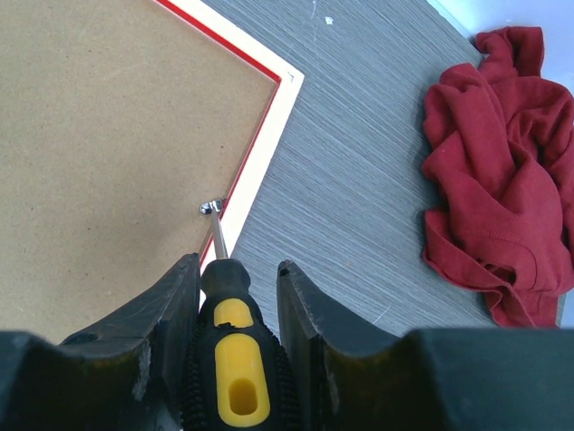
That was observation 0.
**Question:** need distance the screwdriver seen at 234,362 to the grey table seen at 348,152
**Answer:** distance from the screwdriver seen at 234,362 to the grey table seen at 348,152 is roughly 0.266 metres

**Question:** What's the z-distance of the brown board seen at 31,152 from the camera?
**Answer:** The scene depth at the brown board seen at 31,152 is 0.212 metres.

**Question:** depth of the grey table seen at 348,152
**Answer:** The grey table seen at 348,152 lies at roughly 0.339 metres from the camera.

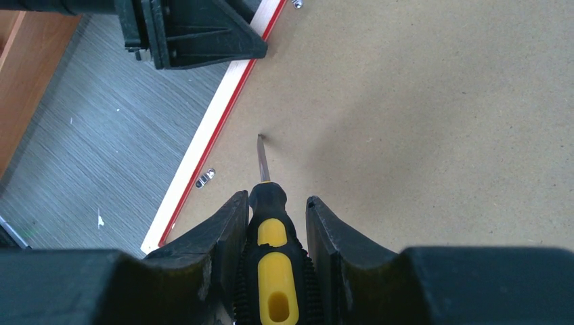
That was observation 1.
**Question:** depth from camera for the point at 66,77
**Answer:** The distance from the camera to the point at 66,77 is 0.336 metres.

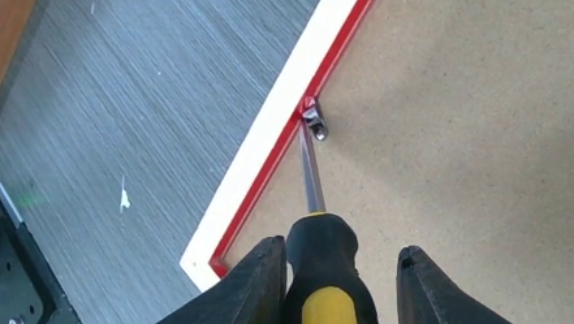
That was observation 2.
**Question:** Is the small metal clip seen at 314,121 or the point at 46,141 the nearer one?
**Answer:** Of the small metal clip seen at 314,121 and the point at 46,141, the one in front from the camera's view is the small metal clip seen at 314,121.

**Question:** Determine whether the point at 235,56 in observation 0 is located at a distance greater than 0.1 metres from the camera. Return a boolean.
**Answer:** true

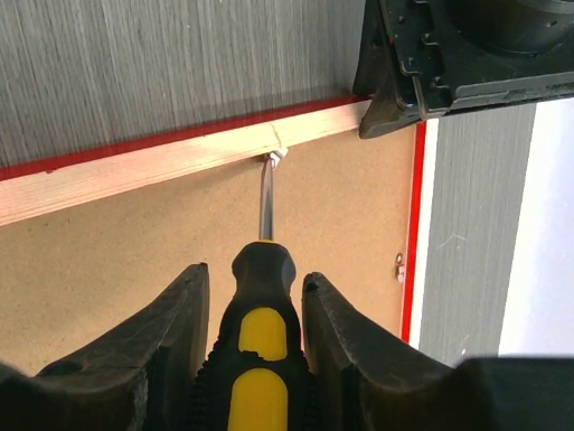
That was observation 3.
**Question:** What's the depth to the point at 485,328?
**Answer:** The point at 485,328 is at a depth of 0.596 metres.

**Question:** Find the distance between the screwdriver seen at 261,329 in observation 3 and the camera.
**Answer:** In camera coordinates, the screwdriver seen at 261,329 in observation 3 has a depth of 0.115 metres.

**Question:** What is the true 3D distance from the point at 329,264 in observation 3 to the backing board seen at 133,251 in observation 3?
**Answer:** The segment joining the point at 329,264 in observation 3 and the backing board seen at 133,251 in observation 3 has a length of 0.144 metres.

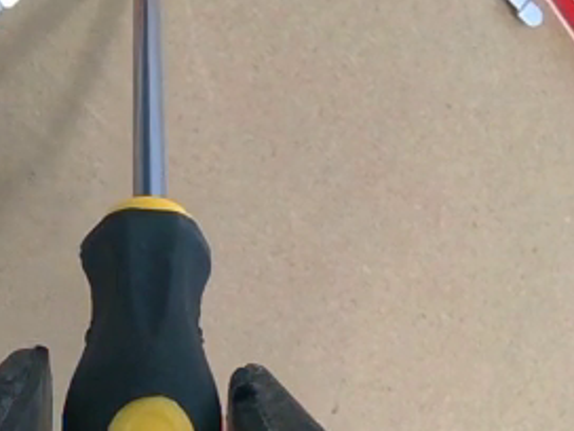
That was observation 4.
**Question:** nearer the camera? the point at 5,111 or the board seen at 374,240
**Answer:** Of the point at 5,111 and the board seen at 374,240, the shallower in depth is the point at 5,111.

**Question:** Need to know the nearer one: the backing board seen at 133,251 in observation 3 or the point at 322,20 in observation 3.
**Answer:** Between the backing board seen at 133,251 in observation 3 and the point at 322,20 in observation 3, the lens is nearest to the backing board seen at 133,251 in observation 3.

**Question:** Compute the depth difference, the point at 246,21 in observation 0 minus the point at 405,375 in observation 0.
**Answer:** The camera's distance to the point at 246,21 in observation 0 is greater than its distance to the point at 405,375 in observation 0 by 0.264 metres.

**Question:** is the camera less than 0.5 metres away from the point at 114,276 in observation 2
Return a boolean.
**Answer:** true

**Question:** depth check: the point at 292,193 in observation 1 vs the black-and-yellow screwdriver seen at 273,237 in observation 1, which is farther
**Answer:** Measured from the camera, the farther of the point at 292,193 in observation 1 and the black-and-yellow screwdriver seen at 273,237 in observation 1 is the point at 292,193 in observation 1.

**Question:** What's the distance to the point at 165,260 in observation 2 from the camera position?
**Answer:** The camera's distance to the point at 165,260 in observation 2 comes out to 0.339 metres.

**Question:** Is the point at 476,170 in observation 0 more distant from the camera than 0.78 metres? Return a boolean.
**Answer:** false

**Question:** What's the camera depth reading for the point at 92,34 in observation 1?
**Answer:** The distance from the camera to the point at 92,34 in observation 1 is 0.323 metres.

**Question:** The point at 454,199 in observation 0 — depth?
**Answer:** From where the picture was taken, the point at 454,199 in observation 0 is about 0.340 metres away.

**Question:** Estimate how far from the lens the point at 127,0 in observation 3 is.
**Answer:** The photo places the point at 127,0 in observation 3 at a depth of 0.195 metres.

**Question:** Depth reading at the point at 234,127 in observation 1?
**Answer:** The camera sees the point at 234,127 in observation 1 at a depth of 0.268 metres.

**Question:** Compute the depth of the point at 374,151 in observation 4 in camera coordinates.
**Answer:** Along the camera's viewing axis, the point at 374,151 in observation 4 is 0.267 metres out.

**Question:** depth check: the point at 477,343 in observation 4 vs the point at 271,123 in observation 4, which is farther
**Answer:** Of the point at 477,343 in observation 4 and the point at 271,123 in observation 4, the one with the larger depth is the point at 477,343 in observation 4.

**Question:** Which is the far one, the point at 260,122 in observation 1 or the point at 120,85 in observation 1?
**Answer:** Of the point at 260,122 in observation 1 and the point at 120,85 in observation 1, the more remote from the camera is the point at 120,85 in observation 1.

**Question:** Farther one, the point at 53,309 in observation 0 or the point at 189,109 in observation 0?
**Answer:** Of the point at 53,309 in observation 0 and the point at 189,109 in observation 0, the more remote from the camera is the point at 189,109 in observation 0.

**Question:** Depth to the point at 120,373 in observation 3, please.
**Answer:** The range from the camera to the point at 120,373 in observation 3 is 0.071 metres.

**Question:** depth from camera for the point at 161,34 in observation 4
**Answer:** The point at 161,34 in observation 4 lies at roughly 0.230 metres from the camera.

